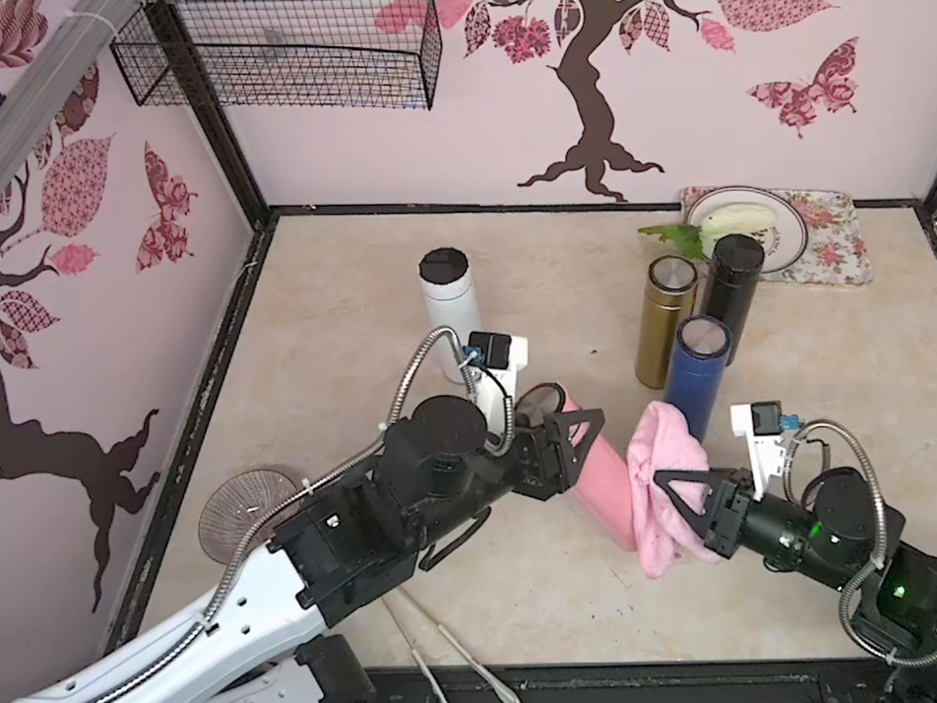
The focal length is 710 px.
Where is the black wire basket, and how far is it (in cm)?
(174, 47), 98.0 cm
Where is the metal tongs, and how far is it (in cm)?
(495, 682), 75.2 cm
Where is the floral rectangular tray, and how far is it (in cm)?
(837, 253), 117.5 cm
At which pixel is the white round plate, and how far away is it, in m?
(756, 212), 1.168 m
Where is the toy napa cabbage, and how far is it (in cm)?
(719, 221), 115.5 cm
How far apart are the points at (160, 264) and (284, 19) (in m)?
0.377
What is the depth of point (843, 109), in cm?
115.7
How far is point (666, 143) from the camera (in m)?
1.201
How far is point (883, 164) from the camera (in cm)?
126.0
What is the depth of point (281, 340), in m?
1.067
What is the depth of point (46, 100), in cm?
72.2
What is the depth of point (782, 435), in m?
0.690
